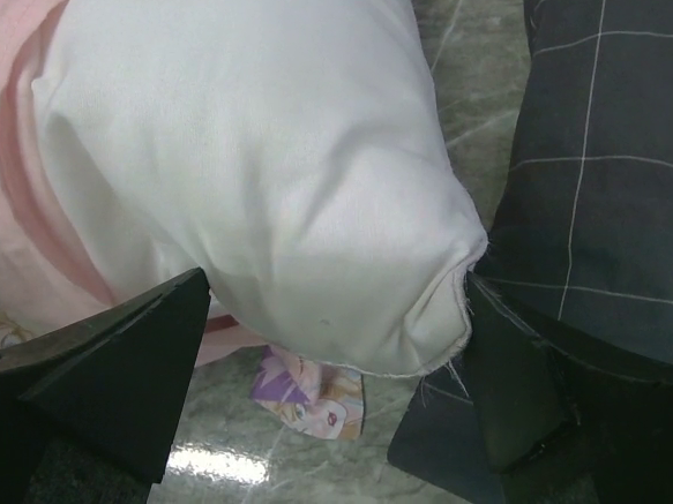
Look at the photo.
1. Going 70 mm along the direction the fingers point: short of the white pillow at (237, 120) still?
no
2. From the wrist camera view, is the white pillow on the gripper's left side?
yes
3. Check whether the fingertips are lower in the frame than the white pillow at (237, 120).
yes
